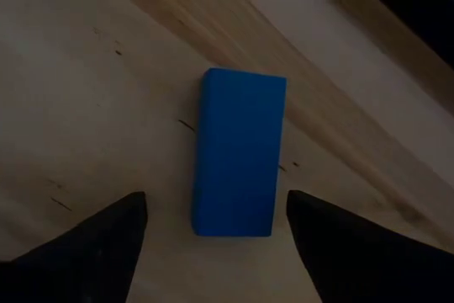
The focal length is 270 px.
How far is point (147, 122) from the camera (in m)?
0.10
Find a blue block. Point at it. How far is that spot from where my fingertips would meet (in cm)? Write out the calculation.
Where the fingertips would meet: at (217, 201), depth ≈ 11.0 cm
Blue block: at (242, 99), depth ≈ 9.0 cm
Forward = object depth - fingertip depth = 9.0 - 11.0 = -2.0 cm
Right of the fingertips ≈ 0.6 cm
Down from the fingertips ≈ -3.7 cm
Straight-line distance = √(forward² + right² + down²) = √((-2.0)² + 0.6² + (-3.7)²) = 4.2 cm
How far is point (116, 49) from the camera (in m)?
0.10
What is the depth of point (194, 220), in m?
0.10
